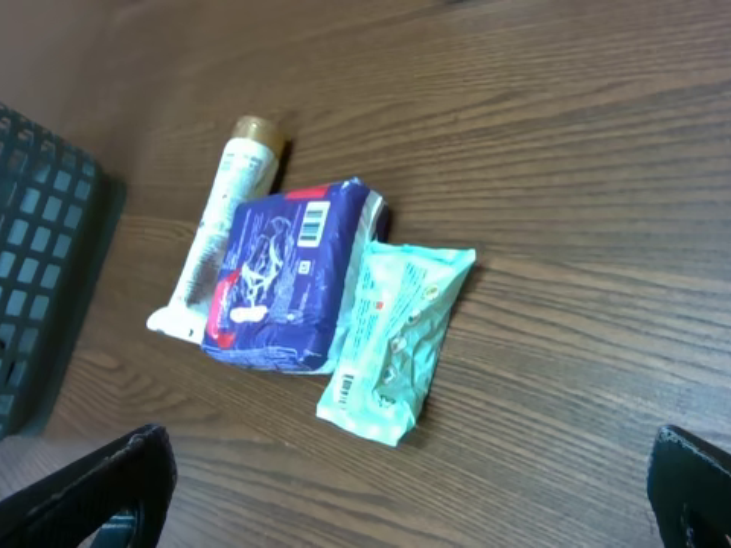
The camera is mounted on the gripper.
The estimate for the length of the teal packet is 12.1 centimetres.
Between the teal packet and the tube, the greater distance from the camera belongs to the tube.
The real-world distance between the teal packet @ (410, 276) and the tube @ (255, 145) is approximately 20.5 centimetres.
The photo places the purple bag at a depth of 33.5 centimetres.
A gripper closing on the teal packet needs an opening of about 5.7 centimetres.
